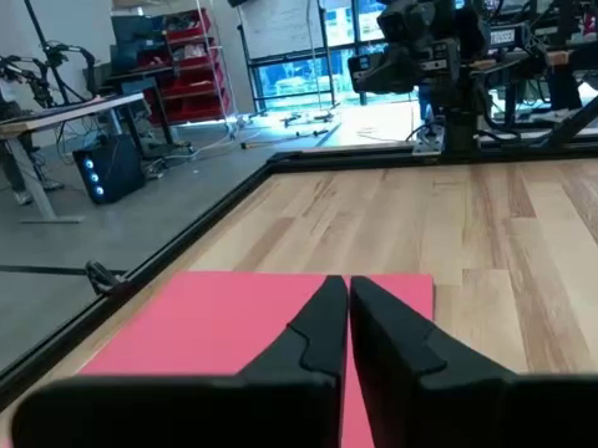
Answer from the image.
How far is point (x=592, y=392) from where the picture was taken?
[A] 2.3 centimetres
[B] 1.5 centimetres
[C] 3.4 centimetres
[C] 3.4 centimetres

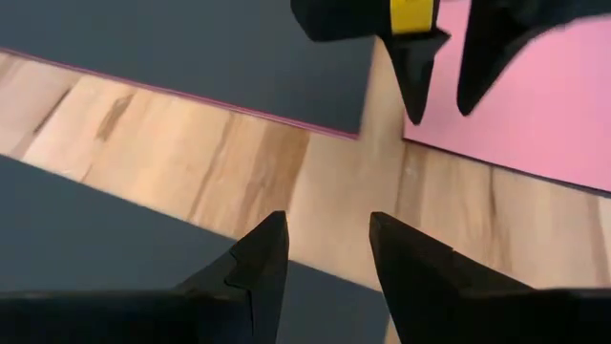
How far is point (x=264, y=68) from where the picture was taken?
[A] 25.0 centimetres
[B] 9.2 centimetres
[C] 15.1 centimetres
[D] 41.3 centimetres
[A] 25.0 centimetres

